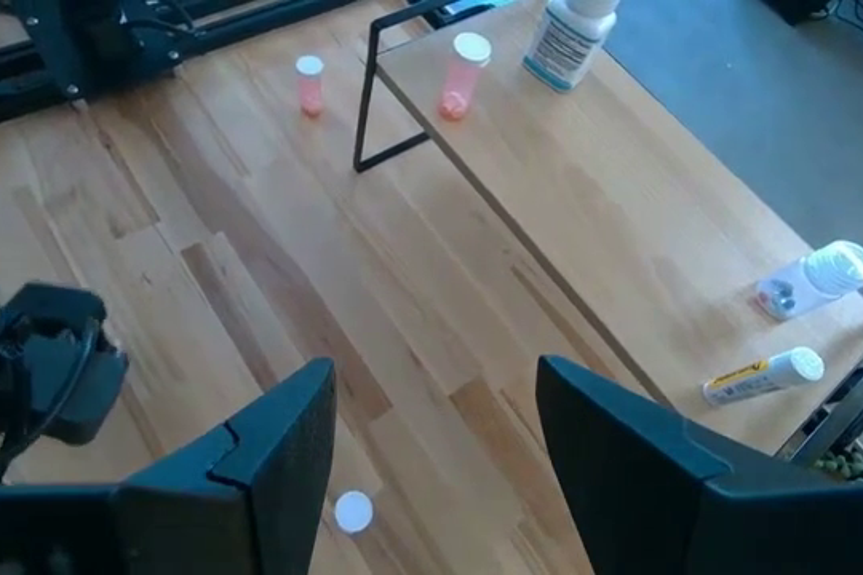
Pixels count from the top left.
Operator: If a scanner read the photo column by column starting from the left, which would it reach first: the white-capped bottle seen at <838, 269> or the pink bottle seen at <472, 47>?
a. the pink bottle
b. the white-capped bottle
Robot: a
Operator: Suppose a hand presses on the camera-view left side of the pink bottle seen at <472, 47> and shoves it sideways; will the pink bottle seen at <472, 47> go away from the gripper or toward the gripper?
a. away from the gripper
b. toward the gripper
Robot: a
